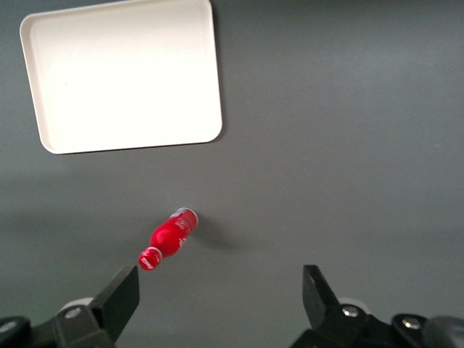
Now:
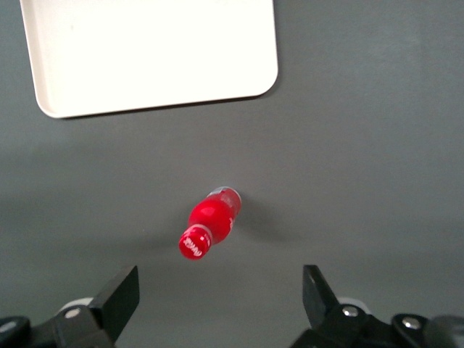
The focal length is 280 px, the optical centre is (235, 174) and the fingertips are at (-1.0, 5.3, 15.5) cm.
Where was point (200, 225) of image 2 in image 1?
[154, 248]
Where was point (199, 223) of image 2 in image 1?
[153, 246]
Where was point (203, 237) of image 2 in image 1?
[154, 256]
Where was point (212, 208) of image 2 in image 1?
[166, 231]
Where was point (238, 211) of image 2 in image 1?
[193, 227]
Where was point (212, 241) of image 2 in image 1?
[163, 257]
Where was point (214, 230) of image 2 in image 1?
[164, 250]
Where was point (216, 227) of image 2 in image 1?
[166, 247]
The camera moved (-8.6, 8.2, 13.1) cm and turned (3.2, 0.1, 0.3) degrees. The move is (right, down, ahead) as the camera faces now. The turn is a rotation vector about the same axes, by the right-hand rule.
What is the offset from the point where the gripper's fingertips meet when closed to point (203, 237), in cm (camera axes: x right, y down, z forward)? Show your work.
In image 1: (154, 256)
Lens distortion: small
With the camera's turn undone = (154, 256) rotated by (-3.2, -0.1, -0.3) degrees = (152, 274)
Parallax in x = 152 - 203 = -51 px
Pixels from centre = 152 - 235 = -83 px
Depth = (focal length · move right - pixels from centre · move ahead) / parallax = (280 · (-8.6) - (-83) · 13.1) / (-51) = (-2408 - (-1087.3)) / (-51) = -1320.7 / (-51) = 25.9 cm
Right of the camera = (x - centre x) · depth / focal length = (203 - 235) · 25.9 / 280 = -3.0 cm
Down from the camera = (y - centre y) · depth / focal length = (237 - 174) · 25.9 / 280 = 5.8 cm
From the fingertips = (right, down, depth) - fingertips = (-3.0, 5.8, 25.9) - (-1.0, 5.3, 15.5) = (-2.0, 0.5, 10.4) cm
Between the fingers? no
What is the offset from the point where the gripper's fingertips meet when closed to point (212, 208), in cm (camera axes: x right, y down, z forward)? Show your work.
In image 1: (166, 231)
Lens distortion: small
With the camera's turn undone = (166, 231) rotated by (-3.2, -0.1, -0.3) degrees = (165, 248)
Parallax in x = 165 - 212 = -47 px
Pixels from centre = 165 - 235 = -70 px
Depth = (focal length · move right - pixels from centre · move ahead) / parallax = (280 · (-8.6) - (-70) · 13.1) / (-47) = (-2408 - (-917)) / (-47) = -1491 / (-47) = 31.7 cm
Right of the camera = (x - centre x) · depth / focal length = (212 - 235) · 31.7 / 280 = -2.6 cm
Down from the camera = (y - centre y) · depth / focal length = (208 - 174) · 31.7 / 280 = 3.8 cm
From the fingertips = (right, down, depth) - fingertips = (-2.6, 3.8, 31.7) - (-1.0, 5.3, 15.5) = (-1.6, -1.5, 16.2) cm
Between the fingers? no
